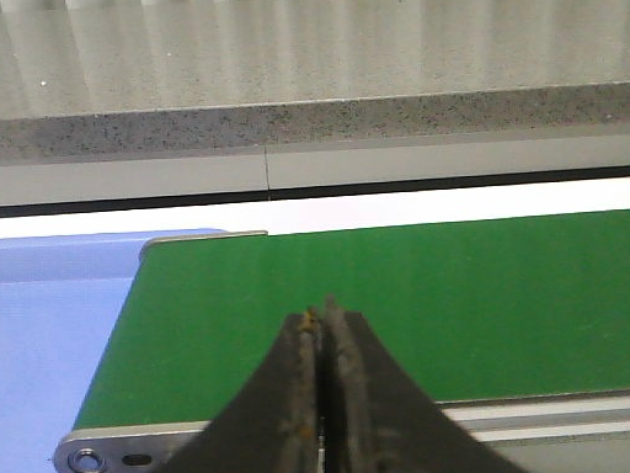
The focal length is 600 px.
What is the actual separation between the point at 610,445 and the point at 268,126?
362 mm

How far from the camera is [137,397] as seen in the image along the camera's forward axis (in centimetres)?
26.4

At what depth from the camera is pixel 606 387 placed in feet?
0.83

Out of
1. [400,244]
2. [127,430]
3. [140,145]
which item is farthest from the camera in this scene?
[140,145]

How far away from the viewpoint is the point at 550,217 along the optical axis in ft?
1.23

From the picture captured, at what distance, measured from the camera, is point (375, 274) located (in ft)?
1.10

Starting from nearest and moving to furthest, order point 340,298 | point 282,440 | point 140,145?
point 282,440
point 340,298
point 140,145

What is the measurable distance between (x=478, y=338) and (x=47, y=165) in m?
0.42

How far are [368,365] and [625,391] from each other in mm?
202

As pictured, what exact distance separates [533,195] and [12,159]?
45.9cm

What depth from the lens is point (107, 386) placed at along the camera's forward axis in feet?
0.89

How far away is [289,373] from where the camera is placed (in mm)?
94

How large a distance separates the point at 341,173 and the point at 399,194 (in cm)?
5.7

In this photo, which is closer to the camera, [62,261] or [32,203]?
[62,261]

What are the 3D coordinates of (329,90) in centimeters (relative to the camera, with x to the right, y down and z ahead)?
(1.3, -13.2, 54.0)

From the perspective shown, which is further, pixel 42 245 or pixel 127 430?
pixel 42 245

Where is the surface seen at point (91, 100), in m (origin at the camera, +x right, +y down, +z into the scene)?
(-0.201, -0.123, 0.543)

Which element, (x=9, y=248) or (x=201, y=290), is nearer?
(x=201, y=290)

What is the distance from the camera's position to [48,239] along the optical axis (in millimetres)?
452

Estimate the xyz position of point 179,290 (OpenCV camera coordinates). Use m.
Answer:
(-0.074, 0.029, 0.331)

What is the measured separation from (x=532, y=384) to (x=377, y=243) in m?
0.13

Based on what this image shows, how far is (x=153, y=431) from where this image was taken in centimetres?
24.5

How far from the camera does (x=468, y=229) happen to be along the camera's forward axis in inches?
14.50
